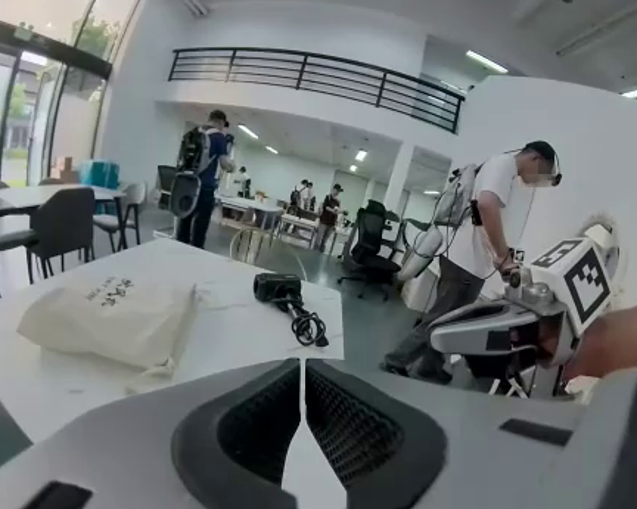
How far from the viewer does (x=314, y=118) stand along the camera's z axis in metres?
3.726

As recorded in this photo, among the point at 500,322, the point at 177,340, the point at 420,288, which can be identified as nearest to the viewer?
the point at 500,322

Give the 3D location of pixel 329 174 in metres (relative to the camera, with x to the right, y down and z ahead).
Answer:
(0.293, -2.001, 5.405)

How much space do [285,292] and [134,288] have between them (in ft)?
1.125

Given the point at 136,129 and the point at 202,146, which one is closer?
the point at 202,146

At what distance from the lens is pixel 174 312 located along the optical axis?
34.3 cm

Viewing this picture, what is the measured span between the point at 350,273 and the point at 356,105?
119.95 inches

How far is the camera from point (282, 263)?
125.43 inches

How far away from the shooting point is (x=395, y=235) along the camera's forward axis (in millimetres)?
3378

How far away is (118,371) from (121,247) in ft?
6.181

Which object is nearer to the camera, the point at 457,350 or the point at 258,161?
the point at 457,350

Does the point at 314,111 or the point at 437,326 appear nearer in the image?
the point at 437,326

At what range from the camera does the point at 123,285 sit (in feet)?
1.117

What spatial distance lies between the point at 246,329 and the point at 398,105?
4684 mm

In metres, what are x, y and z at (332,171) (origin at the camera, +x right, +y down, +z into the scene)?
(0.367, -2.069, 5.378)

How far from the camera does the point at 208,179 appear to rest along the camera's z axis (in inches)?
83.22

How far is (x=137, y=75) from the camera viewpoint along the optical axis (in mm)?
2870

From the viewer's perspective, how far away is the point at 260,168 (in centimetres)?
541.1

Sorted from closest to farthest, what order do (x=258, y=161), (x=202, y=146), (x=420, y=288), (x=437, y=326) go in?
(x=437, y=326)
(x=202, y=146)
(x=420, y=288)
(x=258, y=161)

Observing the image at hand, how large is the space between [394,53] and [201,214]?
4.683 metres

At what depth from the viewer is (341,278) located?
298.0 cm

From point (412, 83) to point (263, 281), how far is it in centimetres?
493.8

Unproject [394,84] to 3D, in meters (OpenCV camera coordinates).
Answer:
(1.505, -3.228, 3.561)
